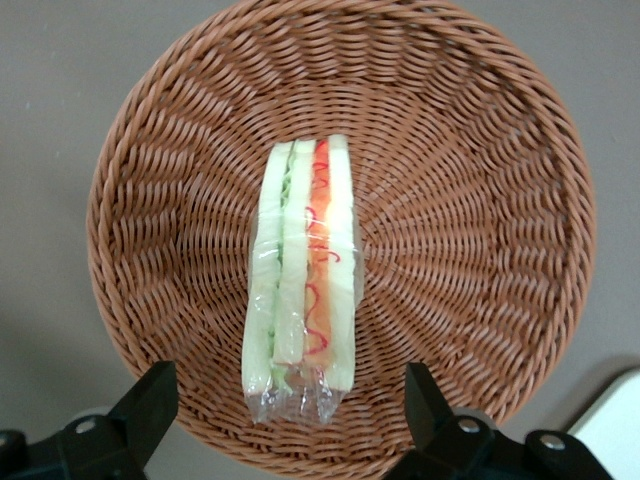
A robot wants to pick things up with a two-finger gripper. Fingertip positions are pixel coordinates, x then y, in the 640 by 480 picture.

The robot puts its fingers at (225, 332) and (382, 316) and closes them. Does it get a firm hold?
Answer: Yes

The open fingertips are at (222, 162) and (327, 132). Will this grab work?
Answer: No

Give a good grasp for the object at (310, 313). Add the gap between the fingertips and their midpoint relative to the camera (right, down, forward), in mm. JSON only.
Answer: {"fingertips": [[218, 281], [390, 350]], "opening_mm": 86, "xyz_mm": [-8, 33, 180]}

